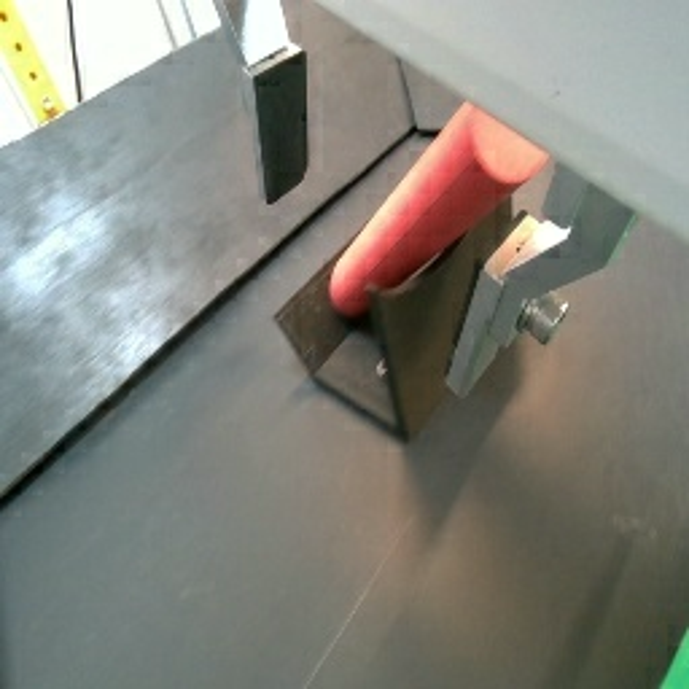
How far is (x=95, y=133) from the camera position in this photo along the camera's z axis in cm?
39.2

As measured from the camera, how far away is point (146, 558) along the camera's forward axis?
23.5 centimetres

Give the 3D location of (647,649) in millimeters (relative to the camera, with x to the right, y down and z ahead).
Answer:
(106, 78, 143)

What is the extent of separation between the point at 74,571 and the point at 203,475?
3.26 inches

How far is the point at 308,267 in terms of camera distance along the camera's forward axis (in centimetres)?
38.5

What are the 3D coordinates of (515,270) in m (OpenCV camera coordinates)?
(0.044, -0.014, 0.104)

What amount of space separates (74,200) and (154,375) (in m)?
0.141

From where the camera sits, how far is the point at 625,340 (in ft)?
0.738

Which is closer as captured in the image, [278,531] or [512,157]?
[512,157]

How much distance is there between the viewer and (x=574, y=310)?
0.249 meters

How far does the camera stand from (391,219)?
215mm

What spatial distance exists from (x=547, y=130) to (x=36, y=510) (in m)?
0.349

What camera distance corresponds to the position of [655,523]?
166 mm

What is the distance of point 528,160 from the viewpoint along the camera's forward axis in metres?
0.165

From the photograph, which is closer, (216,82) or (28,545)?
(28,545)

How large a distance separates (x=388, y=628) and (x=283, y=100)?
0.517 ft

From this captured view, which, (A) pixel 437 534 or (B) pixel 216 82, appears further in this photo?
(B) pixel 216 82
